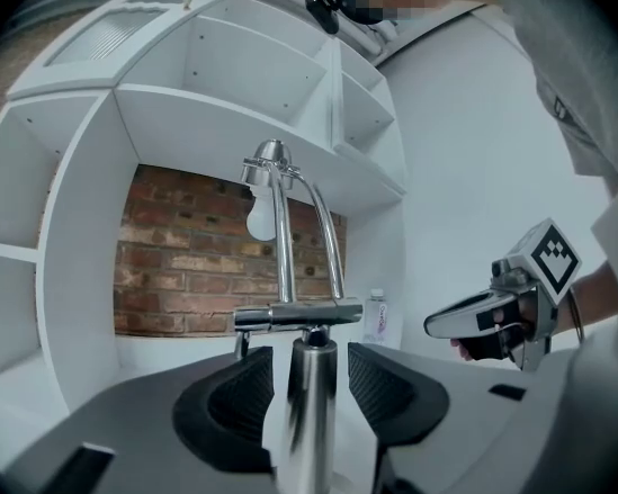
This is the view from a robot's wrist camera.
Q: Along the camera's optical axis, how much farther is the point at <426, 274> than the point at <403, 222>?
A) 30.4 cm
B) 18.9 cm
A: B) 18.9 cm
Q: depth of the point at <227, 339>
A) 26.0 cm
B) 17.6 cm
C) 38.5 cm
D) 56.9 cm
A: C) 38.5 cm
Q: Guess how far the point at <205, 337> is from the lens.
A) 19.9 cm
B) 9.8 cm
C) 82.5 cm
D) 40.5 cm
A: D) 40.5 cm
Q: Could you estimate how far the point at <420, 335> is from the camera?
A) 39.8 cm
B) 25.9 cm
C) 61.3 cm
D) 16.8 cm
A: C) 61.3 cm
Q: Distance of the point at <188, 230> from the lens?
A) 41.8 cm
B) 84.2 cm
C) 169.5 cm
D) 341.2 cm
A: A) 41.8 cm
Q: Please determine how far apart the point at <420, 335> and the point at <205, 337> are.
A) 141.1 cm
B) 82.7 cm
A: B) 82.7 cm
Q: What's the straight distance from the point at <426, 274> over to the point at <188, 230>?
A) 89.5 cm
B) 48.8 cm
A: A) 89.5 cm
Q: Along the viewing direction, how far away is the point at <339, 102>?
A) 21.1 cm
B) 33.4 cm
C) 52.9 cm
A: B) 33.4 cm
